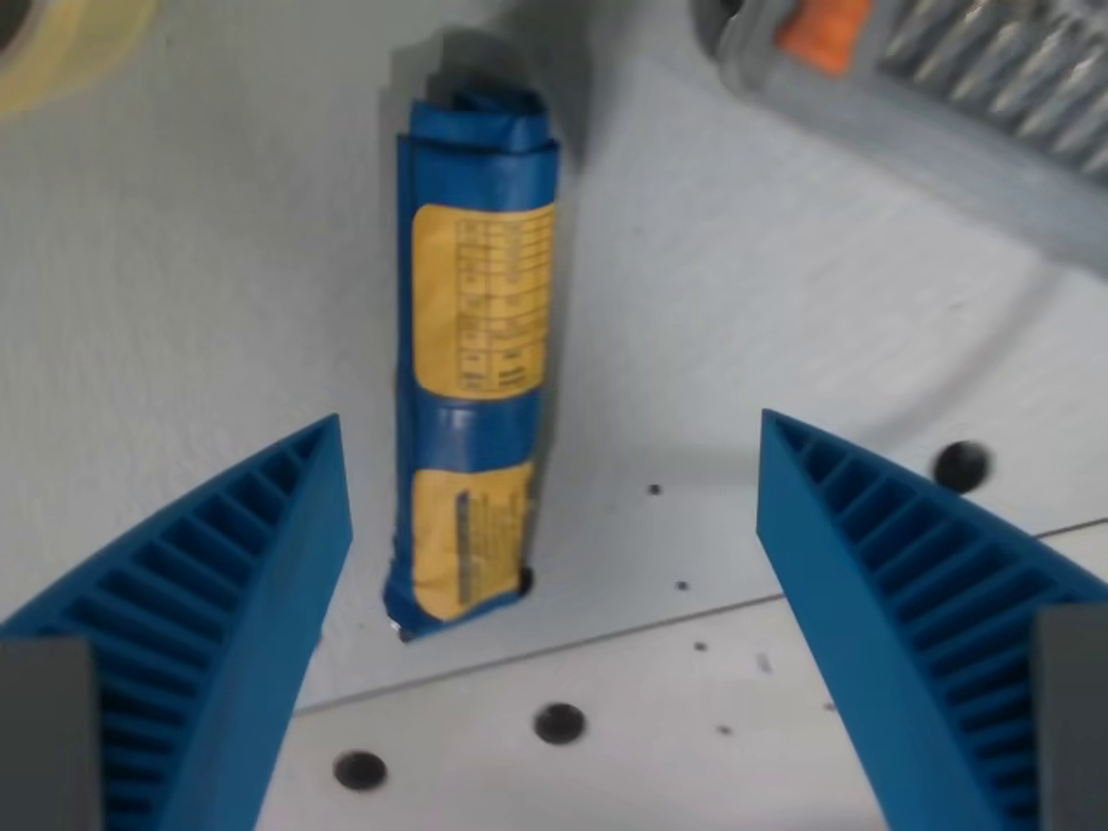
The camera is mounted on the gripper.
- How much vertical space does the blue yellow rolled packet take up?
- about 32 mm
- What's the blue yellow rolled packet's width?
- about 38 mm
